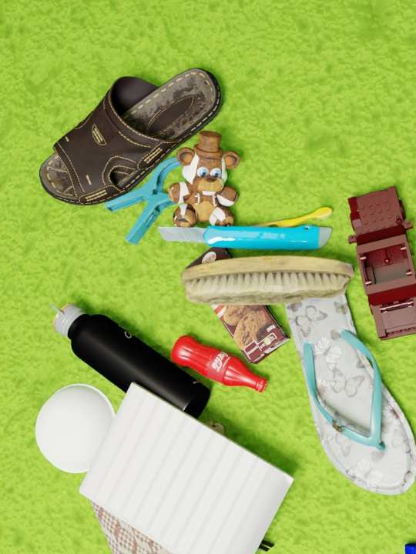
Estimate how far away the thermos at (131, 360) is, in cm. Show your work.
Opposite edges: (53, 307), (202, 413)
Real size across the view ~ 22.1 cm
Apparent size = sqrt((202 - 53)**2 + (413 - 307)**2) = 183 px
Focal length ~ 710 px
Distance from the camera = focal length * real size / apparent size = 710 * 22.1 / 183 = 85.7 cm
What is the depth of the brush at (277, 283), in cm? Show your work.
Opposite edges: (180, 277), (353, 277)
Real size across the view ~ 19.4 cm
Apparent size = 353 - 180 = 173 px
Distance from the camera = focal length * real size / apparent size = 710 * 19.4 / 173 = 79.6 cm
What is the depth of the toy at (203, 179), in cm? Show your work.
Opposite edges: (203, 130), (203, 222)
Real size across the view ~ 11.1 cm
Apparent size = 222 - 130 = 92 px
Distance from the camera = focal length * real size / apparent size = 710 * 11.1 / 92 = 85.7 cm
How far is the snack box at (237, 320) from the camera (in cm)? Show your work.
Opposite edges: (202, 253), (270, 353)
Real size across the view ~ 14.4 cm
Apparent size = sqrt((270 - 202)**2 + (353 - 253)**2) = 121 px
Distance from the camera = focal length * real size / apparent size = 710 * 14.4 / 121 = 84.5 cm
